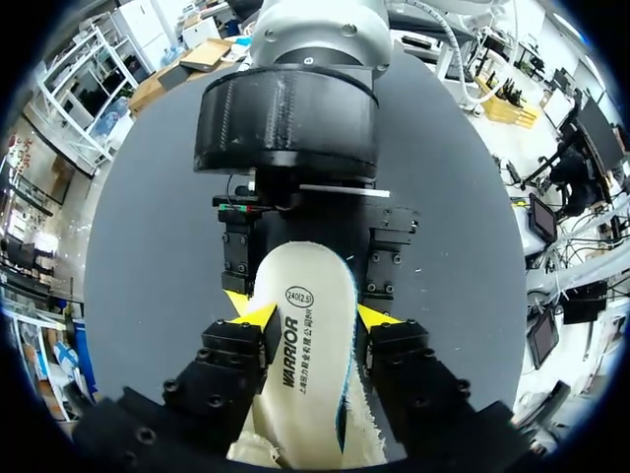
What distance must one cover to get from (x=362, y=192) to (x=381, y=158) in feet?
0.386

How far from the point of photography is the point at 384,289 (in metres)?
0.124

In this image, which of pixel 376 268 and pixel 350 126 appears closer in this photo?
pixel 350 126

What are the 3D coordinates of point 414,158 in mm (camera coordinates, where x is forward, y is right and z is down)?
(196, 105, -78)

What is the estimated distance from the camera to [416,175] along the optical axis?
0.619ft

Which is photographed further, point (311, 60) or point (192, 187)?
point (192, 187)

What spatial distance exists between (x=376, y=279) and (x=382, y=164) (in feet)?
0.410

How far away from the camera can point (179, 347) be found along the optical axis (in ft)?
0.505

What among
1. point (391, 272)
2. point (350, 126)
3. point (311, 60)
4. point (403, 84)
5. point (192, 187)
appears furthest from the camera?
point (403, 84)

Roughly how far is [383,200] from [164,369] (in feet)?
0.882

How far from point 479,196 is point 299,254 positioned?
8.12 inches

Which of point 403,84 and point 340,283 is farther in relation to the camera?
point 403,84

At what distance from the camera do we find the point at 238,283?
5.45 inches

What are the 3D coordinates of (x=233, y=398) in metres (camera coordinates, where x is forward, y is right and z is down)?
(0.044, -0.025, 0.051)

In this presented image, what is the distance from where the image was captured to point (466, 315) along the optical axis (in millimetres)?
142

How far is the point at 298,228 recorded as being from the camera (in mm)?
182

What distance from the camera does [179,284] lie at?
175 mm

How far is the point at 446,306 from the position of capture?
0.147 metres

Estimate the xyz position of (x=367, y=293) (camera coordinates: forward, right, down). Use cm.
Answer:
(12.5, 3.2, 3.9)

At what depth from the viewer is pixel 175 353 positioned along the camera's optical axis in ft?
0.498

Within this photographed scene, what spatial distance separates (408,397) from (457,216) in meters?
0.182

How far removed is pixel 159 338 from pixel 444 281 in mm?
295

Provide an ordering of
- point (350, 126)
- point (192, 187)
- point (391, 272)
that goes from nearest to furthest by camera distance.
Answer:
point (350, 126), point (391, 272), point (192, 187)
